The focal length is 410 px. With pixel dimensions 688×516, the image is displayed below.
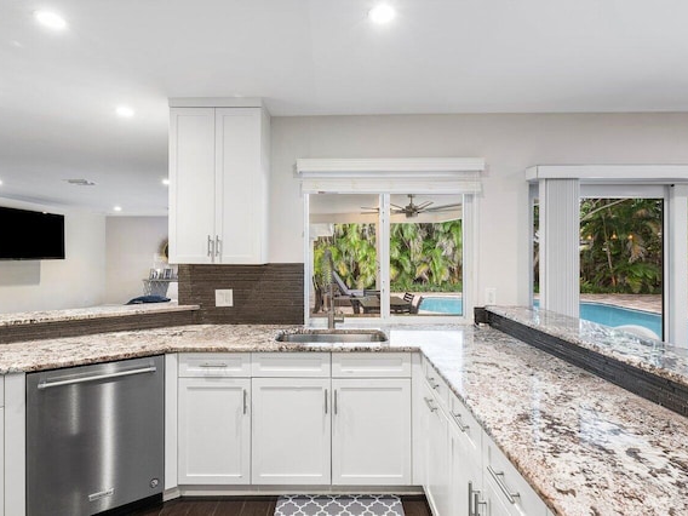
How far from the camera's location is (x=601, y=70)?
2.28 meters

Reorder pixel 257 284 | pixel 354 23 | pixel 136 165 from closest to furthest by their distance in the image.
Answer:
1. pixel 354 23
2. pixel 257 284
3. pixel 136 165

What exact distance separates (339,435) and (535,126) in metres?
2.46

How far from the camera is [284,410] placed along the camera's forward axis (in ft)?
7.31

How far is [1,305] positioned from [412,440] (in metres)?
7.39

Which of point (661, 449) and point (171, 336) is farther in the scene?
point (171, 336)

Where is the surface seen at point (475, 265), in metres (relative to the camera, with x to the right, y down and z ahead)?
(0.94, 0.06, 2.93)

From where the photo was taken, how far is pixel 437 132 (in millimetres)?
2922

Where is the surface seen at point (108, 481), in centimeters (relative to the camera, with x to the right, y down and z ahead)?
(-118, 112, 200)

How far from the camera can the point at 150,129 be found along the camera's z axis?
10.2 feet

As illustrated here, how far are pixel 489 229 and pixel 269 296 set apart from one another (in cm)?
165

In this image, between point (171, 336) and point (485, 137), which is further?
point (485, 137)

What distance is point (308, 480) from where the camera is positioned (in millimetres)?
2233

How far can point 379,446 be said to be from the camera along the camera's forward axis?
7.35 feet

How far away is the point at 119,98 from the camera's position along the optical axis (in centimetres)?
253

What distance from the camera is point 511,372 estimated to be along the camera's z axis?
1732mm

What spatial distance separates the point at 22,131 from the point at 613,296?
4.71 meters

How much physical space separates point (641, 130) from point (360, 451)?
288cm

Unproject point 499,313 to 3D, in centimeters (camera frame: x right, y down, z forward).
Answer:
(101, 36, 268)

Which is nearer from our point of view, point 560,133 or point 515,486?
point 515,486

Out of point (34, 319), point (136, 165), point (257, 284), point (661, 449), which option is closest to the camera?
point (661, 449)

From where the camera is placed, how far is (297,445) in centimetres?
223

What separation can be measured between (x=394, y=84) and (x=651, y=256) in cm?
230
